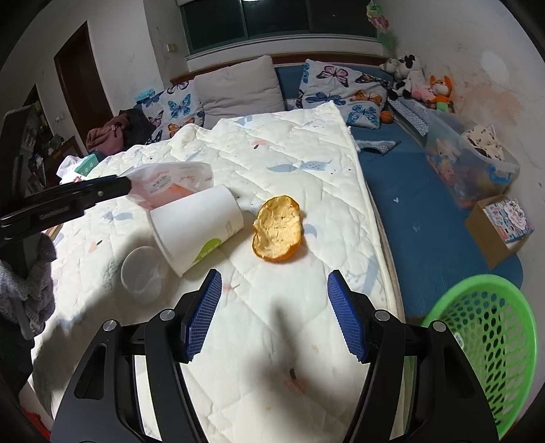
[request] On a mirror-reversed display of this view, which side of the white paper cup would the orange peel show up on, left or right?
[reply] Left.
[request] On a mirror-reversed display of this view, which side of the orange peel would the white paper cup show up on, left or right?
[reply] Right.
